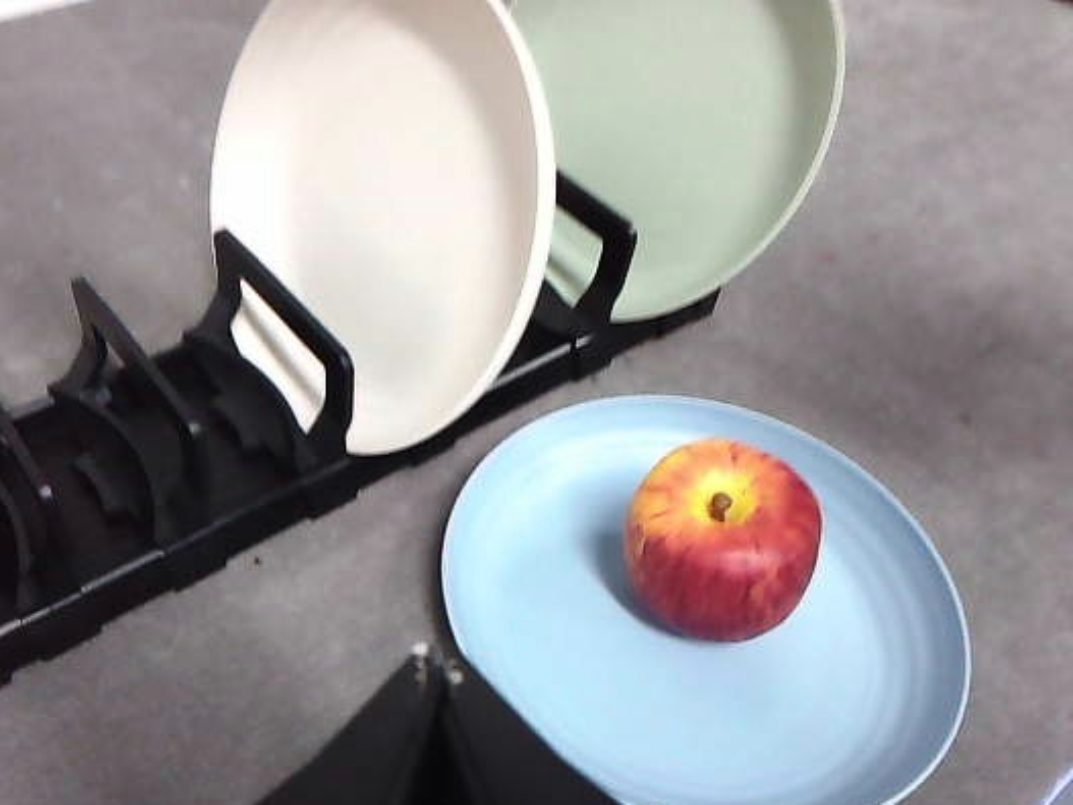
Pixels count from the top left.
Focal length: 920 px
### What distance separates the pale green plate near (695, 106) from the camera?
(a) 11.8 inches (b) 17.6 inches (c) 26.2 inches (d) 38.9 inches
(b)

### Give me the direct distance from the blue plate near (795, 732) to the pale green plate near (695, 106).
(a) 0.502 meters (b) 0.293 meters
(b)

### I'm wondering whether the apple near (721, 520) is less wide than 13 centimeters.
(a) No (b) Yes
(b)

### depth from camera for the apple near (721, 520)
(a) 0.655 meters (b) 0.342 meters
(b)

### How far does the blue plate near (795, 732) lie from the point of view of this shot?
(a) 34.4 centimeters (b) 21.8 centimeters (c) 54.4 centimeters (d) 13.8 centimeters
(a)

